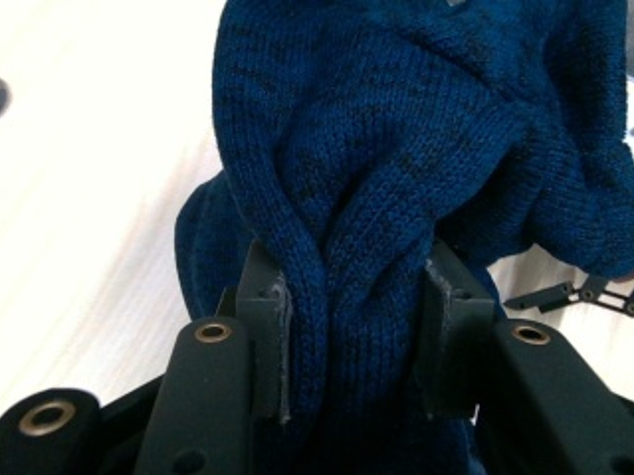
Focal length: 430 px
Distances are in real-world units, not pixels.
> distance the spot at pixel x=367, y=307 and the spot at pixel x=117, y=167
27.8cm.
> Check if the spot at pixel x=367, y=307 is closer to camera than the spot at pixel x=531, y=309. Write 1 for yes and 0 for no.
1
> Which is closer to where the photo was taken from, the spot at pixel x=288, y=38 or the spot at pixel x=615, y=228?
The spot at pixel x=288, y=38.
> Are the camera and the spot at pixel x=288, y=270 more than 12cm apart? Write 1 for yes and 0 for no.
0
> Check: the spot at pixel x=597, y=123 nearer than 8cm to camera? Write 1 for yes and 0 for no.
0
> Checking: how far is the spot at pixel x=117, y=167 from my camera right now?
30.8cm.
